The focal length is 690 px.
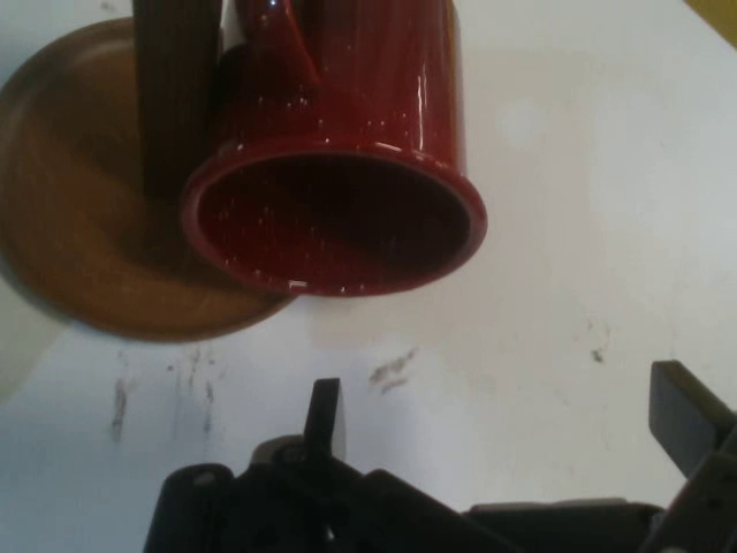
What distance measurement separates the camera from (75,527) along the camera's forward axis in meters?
0.242

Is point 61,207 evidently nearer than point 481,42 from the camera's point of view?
Yes

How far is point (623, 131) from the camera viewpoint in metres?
0.375

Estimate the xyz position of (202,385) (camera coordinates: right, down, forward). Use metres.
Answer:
(-0.064, 0.042, 0.269)

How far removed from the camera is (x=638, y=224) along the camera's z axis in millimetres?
356

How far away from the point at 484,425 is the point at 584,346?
6.5 centimetres

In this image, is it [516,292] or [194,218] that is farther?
[516,292]

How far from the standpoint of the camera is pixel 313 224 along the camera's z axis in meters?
0.271

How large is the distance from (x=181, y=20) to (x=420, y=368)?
0.169m

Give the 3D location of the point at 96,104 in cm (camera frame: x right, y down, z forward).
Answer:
(-11.3, -7.1, 29.1)

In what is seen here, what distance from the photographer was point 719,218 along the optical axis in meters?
0.372

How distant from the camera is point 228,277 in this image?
28.1 centimetres

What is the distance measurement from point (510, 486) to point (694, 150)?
21.8 cm

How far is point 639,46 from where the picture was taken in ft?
1.319

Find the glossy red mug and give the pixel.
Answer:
[341, 161]

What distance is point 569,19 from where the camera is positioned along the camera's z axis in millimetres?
395

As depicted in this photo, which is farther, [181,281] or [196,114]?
[181,281]
